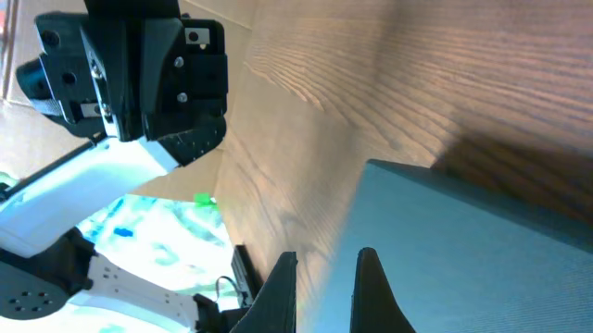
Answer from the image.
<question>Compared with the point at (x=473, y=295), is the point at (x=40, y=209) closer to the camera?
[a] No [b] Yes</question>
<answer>a</answer>
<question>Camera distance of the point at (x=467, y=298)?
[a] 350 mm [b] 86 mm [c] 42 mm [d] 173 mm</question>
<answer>d</answer>
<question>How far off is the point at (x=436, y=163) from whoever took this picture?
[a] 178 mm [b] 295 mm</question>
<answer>b</answer>
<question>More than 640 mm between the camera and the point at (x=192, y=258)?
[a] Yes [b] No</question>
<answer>a</answer>
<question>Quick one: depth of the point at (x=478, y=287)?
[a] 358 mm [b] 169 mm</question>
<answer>b</answer>
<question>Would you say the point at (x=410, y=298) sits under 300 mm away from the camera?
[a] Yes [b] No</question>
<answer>a</answer>
